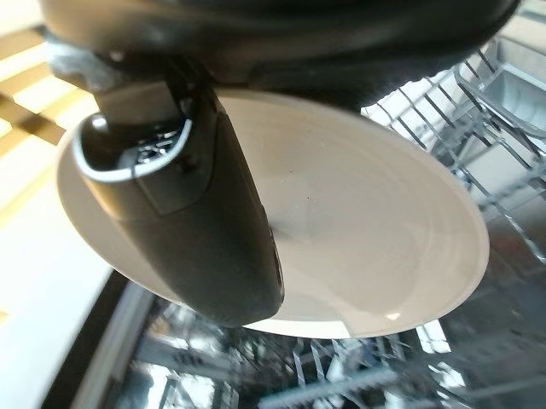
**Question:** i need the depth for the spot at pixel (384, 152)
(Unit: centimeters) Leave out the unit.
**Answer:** 8.8

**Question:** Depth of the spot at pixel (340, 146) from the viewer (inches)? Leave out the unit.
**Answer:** 3.7

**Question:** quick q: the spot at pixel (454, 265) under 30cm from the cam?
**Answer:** yes

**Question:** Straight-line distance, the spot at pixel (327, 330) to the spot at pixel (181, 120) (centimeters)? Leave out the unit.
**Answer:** 20.6

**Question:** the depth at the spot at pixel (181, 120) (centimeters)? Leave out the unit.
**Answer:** 4.8

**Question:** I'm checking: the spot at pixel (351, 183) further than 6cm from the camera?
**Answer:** yes

